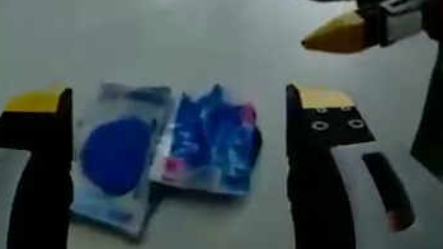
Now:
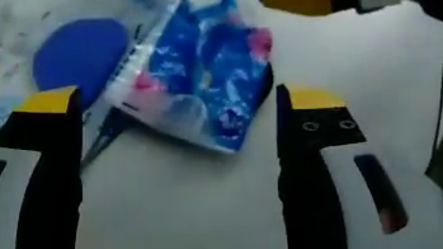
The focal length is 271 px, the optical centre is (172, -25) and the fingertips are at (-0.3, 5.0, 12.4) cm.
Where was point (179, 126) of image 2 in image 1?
[203, 184]
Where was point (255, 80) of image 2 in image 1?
[249, 143]
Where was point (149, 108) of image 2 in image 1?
[179, 177]
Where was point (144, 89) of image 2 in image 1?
[173, 165]
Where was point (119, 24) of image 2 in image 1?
[140, 121]
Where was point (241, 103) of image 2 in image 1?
[241, 161]
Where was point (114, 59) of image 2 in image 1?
[143, 150]
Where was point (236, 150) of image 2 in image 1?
[247, 191]
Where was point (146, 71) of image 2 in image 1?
[171, 152]
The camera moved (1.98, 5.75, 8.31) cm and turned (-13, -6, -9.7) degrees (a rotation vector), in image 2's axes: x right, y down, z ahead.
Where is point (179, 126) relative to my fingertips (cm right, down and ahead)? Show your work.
Match in image 1: (203, 184)
Lens distortion: too large to triangulate
Depth ≈ 15.7 cm
Right of the camera ≈ 0.5 cm
Down from the camera ≈ 9.8 cm
Offset = (right, down, depth) - fingertips = (0.5, 9.8, 15.7) - (-0.3, 5.0, 12.4) = (0.8, 4.8, 3.3) cm
Is that point where the fingertips would close? no
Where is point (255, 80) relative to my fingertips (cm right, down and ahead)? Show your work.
Match in image 1: (249, 143)
Lens distortion: too large to triangulate
Depth ≈ 20.4 cm
Right of the camera ≈ 6.9 cm
Down from the camera ≈ 8.7 cm
Offset = (right, down, depth) - fingertips = (6.9, 8.7, 20.4) - (-0.3, 5.0, 12.4) = (7.2, 3.7, 8.0) cm
Is that point where the fingertips would close? no
